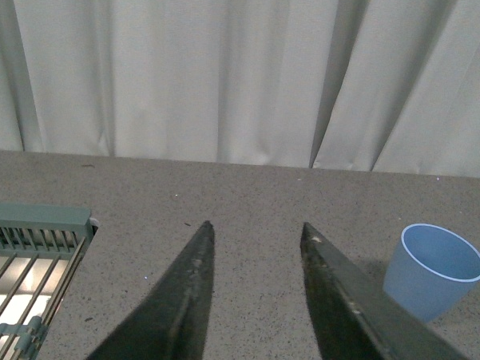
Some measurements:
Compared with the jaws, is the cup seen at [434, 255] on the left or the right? right
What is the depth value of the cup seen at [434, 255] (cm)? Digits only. 36.8
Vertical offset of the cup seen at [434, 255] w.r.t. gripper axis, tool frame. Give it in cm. 20.0 down
